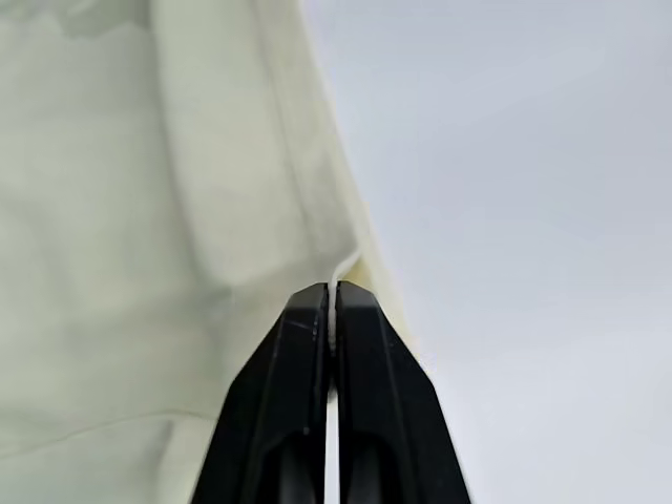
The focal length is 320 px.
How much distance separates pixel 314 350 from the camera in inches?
2.53

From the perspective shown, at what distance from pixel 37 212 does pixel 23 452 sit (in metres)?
0.104

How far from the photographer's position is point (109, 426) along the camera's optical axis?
0.405ft

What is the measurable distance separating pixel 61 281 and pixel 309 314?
0.134m

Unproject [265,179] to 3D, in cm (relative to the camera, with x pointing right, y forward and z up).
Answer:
(-2.9, 13.2, 3.7)

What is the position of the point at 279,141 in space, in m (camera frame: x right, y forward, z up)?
(-0.024, 0.138, 0.055)

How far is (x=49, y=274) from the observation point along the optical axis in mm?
142

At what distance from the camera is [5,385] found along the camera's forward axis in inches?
5.04

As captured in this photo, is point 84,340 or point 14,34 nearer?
point 84,340

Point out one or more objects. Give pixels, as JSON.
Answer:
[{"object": "T-shirt", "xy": [159, 210]}]

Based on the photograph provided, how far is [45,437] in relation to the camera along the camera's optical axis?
123mm

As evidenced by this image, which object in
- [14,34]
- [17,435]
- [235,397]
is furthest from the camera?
[14,34]

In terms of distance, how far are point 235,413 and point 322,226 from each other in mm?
81

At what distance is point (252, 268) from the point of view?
12.3cm

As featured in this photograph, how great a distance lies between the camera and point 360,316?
0.234 ft

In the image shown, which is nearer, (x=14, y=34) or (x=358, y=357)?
(x=358, y=357)

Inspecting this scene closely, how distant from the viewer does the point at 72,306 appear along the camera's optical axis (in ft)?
0.453
